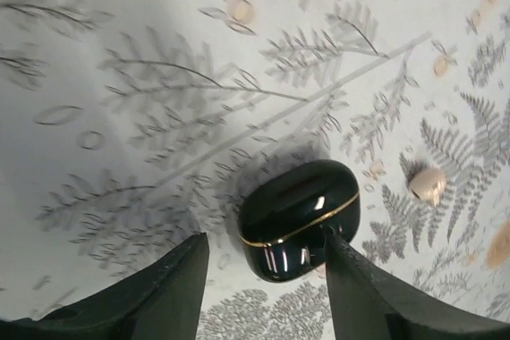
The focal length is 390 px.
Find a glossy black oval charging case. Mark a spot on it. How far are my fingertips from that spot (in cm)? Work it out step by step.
Where the fingertips would meet: pixel (263, 243), depth: about 14.9 cm
Glossy black oval charging case: pixel (305, 201), depth: about 14.6 cm
Forward = object depth - fingertip depth = 14.6 - 14.9 = -0.3 cm
Right of the fingertips: about 1.6 cm
Down from the fingertips: about -1.6 cm
Total distance = sqrt(forward^2 + right^2 + down^2) = sqrt((-0.3)^2 + 1.6^2 + (-1.6)^2) = 2.3 cm
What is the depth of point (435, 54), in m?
0.177
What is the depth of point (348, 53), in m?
0.151
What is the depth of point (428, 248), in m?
0.244
